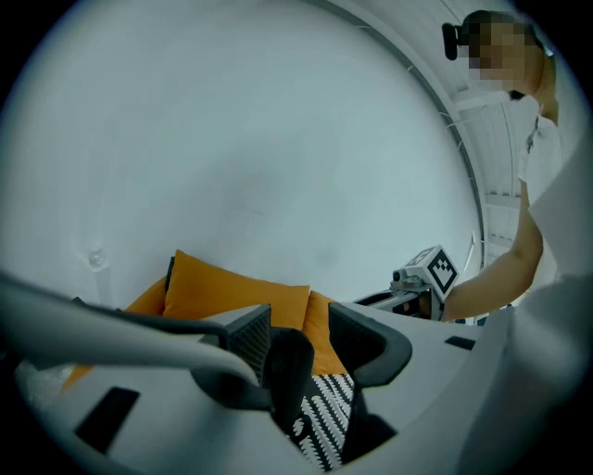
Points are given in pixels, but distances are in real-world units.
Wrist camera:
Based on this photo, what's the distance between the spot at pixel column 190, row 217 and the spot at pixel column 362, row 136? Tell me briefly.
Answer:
I'd say 913 mm.
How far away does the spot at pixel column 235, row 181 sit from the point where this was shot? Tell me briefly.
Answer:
It's roughly 511 mm from the lens.
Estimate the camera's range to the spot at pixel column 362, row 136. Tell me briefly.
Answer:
I'd say 613 mm.
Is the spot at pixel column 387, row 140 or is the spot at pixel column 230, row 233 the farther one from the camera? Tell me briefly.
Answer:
The spot at pixel column 387, row 140.
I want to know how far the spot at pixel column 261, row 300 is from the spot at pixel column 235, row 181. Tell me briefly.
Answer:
Around 462 mm, point to point.
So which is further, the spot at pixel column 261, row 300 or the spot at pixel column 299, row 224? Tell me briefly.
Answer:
That would be the spot at pixel column 299, row 224.
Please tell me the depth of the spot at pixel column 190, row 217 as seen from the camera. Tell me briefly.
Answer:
It's roughly 484 mm from the lens.
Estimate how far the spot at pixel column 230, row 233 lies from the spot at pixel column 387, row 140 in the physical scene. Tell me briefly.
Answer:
~1002 mm
